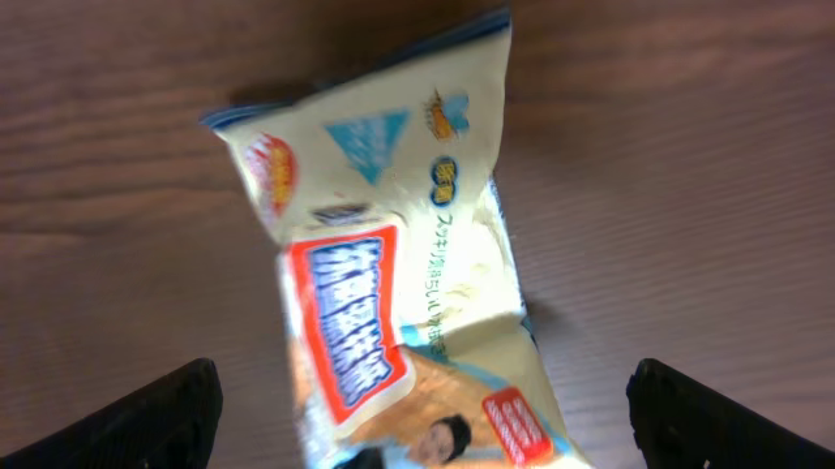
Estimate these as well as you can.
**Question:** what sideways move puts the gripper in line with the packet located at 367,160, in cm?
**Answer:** About 2.0 centimetres left, I think.

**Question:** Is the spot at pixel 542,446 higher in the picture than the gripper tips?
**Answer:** No.

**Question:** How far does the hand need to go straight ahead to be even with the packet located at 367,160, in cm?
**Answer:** About 9.0 centimetres.

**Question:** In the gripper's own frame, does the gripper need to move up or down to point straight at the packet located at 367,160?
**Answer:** Go up.

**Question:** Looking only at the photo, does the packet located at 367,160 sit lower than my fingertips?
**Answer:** No.

